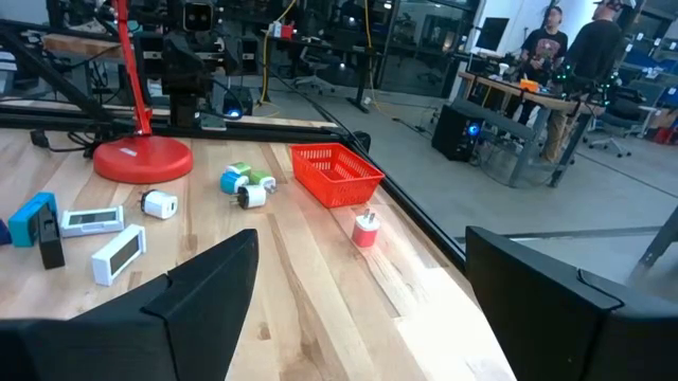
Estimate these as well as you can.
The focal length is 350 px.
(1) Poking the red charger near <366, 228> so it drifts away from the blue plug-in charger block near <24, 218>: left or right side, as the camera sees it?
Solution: Left
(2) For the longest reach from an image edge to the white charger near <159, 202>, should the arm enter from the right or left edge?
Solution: Right
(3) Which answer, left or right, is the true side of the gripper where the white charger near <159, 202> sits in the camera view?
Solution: Left
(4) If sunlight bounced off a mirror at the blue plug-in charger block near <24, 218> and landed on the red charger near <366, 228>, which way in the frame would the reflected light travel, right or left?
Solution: Right
